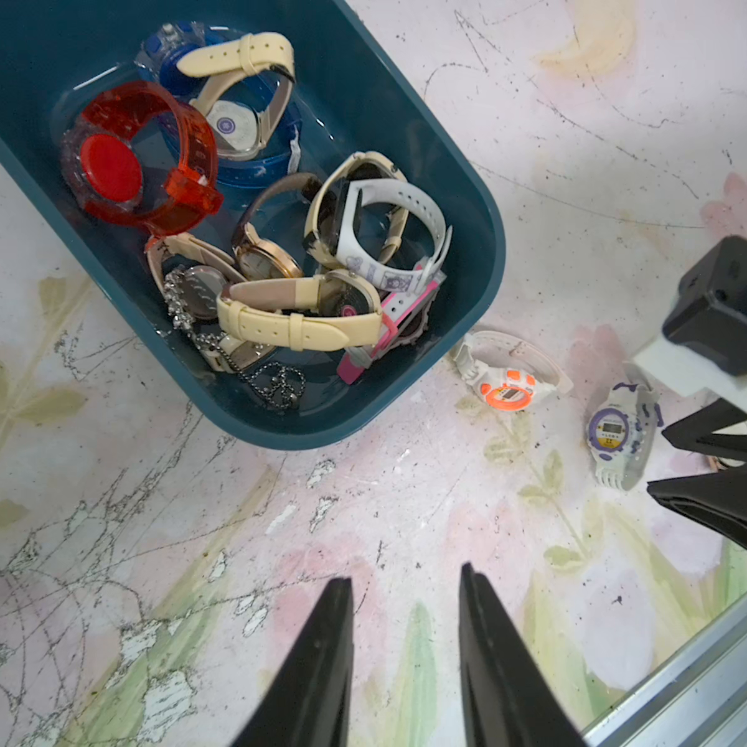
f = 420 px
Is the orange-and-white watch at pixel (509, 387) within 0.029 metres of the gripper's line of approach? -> no
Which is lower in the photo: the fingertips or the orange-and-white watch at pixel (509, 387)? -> the fingertips
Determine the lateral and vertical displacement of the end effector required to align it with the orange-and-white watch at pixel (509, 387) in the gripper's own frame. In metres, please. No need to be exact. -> right by 0.06 metres; down by 0.03 metres
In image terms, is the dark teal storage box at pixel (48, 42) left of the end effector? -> yes
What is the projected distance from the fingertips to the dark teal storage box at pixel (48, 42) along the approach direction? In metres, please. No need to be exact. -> 0.19 metres
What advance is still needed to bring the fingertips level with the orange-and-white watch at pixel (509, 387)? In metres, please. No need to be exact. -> 0.14 metres
